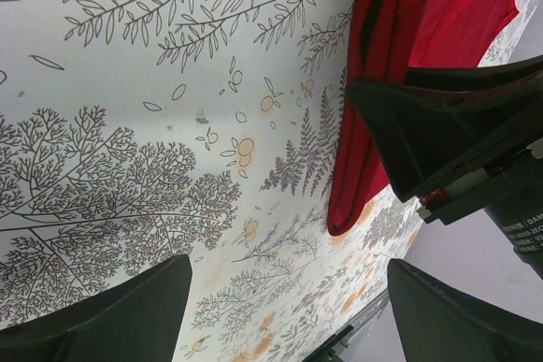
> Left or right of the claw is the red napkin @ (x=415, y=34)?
Right
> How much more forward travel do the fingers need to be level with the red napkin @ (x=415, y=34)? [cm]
12.0 centimetres
